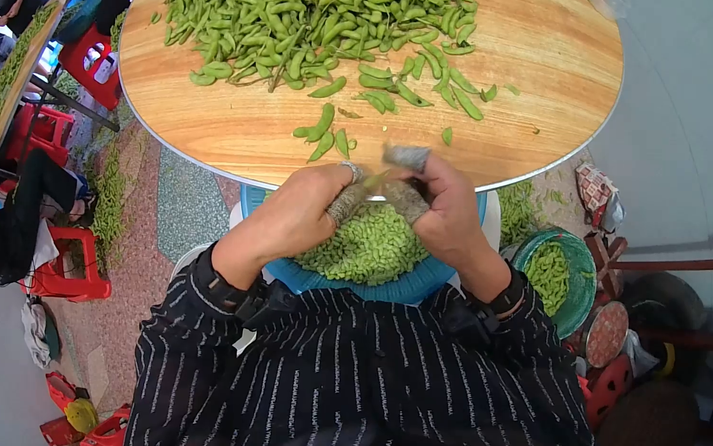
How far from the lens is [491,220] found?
1.696ft

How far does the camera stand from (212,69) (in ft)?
1.081

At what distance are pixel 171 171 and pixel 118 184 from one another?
1.302 feet

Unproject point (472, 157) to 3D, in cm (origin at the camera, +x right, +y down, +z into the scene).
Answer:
(13.4, -7.4, 31.3)

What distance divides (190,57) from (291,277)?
1.330 feet

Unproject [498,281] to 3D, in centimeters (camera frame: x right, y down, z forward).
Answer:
(13.1, 5.5, 24.6)

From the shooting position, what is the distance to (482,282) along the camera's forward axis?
244 millimetres

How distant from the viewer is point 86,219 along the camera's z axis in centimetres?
99.1

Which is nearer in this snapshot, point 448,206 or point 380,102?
point 448,206

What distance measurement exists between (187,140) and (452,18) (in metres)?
0.400

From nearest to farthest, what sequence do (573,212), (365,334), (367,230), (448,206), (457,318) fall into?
(448,206)
(457,318)
(365,334)
(367,230)
(573,212)

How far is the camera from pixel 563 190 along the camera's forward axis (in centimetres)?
102.3

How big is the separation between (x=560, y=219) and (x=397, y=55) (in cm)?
106.8

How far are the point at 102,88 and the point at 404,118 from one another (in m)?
2.038

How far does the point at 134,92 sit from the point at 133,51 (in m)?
0.120

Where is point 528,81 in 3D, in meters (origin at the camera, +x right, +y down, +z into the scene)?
(0.240, -0.190, 0.317)

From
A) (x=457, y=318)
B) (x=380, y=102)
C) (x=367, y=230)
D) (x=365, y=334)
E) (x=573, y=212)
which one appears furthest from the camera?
(x=573, y=212)

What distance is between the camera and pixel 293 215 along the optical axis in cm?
22.4

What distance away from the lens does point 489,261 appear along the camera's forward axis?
0.777 ft

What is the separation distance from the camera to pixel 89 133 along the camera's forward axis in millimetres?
1188

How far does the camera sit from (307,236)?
22.9cm

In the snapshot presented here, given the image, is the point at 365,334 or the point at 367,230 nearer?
the point at 365,334

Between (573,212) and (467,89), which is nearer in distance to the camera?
(467,89)
